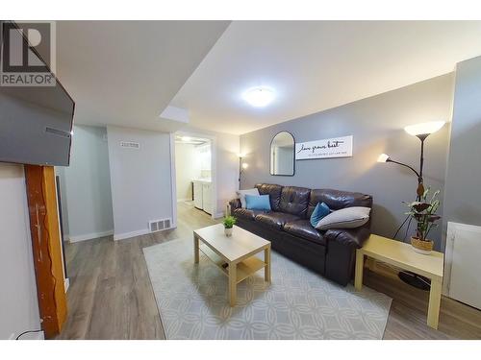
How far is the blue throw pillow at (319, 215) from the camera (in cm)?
208.2
